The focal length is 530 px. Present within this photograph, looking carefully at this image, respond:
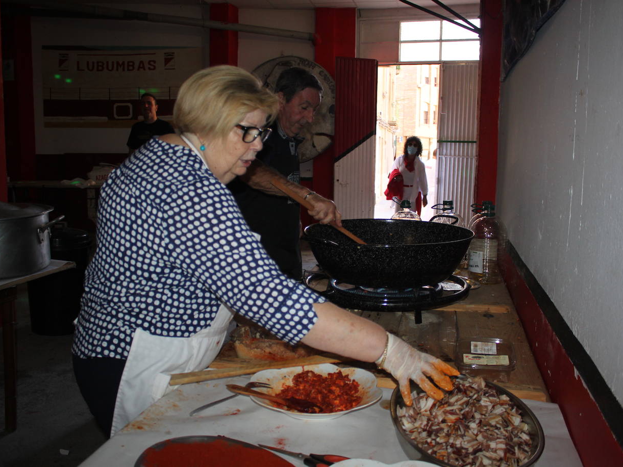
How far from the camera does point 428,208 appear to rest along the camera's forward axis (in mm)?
9865

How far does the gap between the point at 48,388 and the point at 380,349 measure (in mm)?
3068

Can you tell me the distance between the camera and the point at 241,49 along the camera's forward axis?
26.7 feet

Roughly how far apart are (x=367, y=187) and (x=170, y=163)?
6747 millimetres

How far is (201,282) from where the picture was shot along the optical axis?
130cm

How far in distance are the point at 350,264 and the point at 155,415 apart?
2.56ft

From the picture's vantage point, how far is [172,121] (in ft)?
4.69

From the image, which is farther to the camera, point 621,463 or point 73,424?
point 73,424

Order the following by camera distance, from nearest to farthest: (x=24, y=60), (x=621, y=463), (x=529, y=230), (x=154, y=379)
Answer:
(x=621, y=463) → (x=154, y=379) → (x=529, y=230) → (x=24, y=60)

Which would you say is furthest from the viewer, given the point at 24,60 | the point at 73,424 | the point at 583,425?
the point at 24,60

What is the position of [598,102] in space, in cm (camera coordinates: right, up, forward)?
(62, 28, 115)

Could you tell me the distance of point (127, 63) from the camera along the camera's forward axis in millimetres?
8305

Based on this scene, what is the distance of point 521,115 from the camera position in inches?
96.5

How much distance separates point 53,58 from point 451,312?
8509 mm

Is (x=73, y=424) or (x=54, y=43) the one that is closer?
(x=73, y=424)

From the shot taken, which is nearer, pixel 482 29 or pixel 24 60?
pixel 482 29

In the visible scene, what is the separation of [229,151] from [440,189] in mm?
7049

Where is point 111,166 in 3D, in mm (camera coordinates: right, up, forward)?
(-2892, 963, 7715)

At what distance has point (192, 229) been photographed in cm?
116

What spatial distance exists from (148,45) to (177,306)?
7.83 meters

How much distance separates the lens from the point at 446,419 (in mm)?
1181

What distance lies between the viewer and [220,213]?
1.16 metres

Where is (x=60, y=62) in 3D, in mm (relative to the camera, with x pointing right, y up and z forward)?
(-3984, 2708, 8467)
